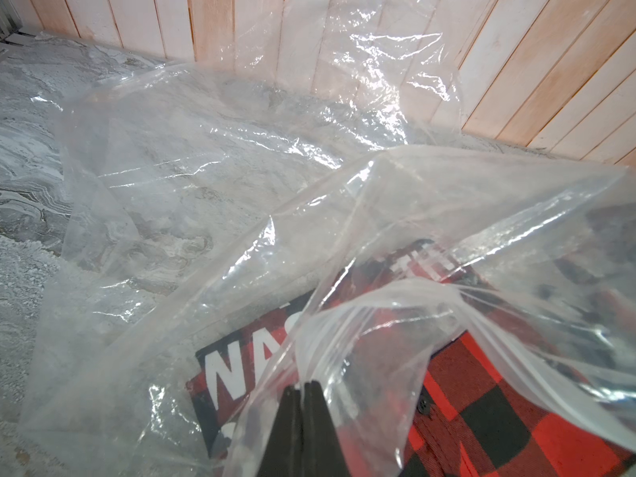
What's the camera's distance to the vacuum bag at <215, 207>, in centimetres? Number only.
28.2
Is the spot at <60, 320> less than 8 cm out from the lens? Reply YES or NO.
NO
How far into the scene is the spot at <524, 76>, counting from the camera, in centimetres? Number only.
43.6
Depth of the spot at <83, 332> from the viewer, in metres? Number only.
0.197
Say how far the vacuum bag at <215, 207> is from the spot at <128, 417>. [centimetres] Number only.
18.2
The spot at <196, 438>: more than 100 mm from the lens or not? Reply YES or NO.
YES
